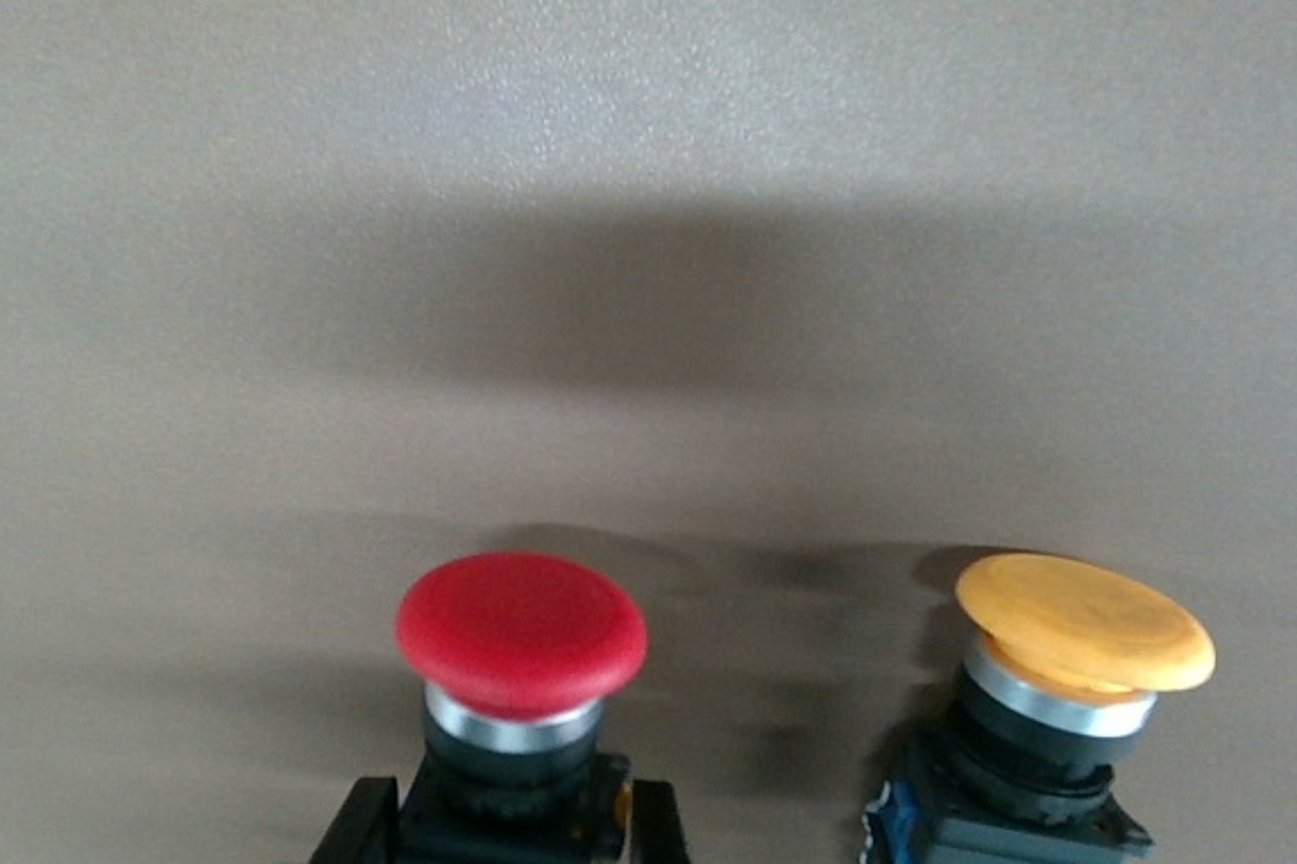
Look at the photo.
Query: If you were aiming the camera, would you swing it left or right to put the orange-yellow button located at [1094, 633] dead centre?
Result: Right.
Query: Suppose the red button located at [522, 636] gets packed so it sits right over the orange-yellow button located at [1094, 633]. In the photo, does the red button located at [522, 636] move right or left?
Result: Right.
